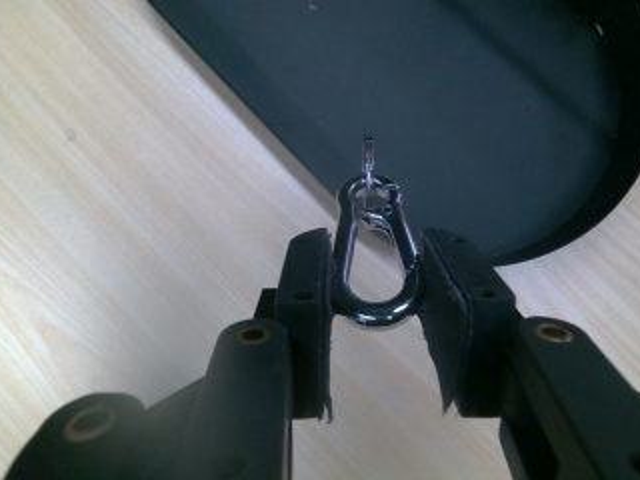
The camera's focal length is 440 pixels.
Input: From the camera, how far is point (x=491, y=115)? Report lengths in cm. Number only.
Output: 21
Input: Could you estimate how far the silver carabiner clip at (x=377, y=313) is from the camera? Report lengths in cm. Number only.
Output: 10
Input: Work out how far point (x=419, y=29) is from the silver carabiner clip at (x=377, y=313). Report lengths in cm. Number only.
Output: 17
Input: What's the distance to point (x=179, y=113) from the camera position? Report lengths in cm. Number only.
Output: 22
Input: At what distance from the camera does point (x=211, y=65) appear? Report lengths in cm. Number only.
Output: 22
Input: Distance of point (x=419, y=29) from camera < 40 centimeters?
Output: Yes.
